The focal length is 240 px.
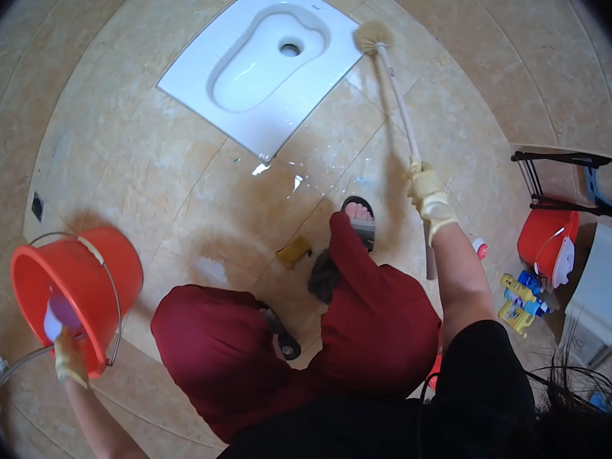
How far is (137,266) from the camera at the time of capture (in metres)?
0.59

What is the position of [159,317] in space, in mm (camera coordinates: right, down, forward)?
(-229, 139, 299)

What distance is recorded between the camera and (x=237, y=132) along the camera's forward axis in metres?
0.56

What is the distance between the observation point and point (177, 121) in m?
0.52

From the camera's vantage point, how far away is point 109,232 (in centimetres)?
56.5

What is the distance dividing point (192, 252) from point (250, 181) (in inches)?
10.61

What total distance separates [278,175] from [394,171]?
1.114 feet

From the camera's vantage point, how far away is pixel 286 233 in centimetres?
64.3

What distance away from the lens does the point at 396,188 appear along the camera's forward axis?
2.182 feet

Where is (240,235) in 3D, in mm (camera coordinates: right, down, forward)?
(-180, 16, 630)

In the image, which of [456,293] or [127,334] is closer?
[456,293]

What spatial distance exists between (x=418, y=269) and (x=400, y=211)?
0.780 ft

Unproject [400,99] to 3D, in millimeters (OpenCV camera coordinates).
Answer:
(232, -313, 474)

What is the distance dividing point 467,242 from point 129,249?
0.87m

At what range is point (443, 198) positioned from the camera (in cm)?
42.4

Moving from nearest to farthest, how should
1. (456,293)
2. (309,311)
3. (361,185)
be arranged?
1. (456,293)
2. (361,185)
3. (309,311)

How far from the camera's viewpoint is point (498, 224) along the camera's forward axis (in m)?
0.76

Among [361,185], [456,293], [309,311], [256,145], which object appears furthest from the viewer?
[309,311]

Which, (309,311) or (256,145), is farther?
(309,311)

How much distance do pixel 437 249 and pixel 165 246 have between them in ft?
2.29

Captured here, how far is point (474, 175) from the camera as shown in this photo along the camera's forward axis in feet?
2.26

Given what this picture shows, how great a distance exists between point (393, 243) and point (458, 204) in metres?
0.30
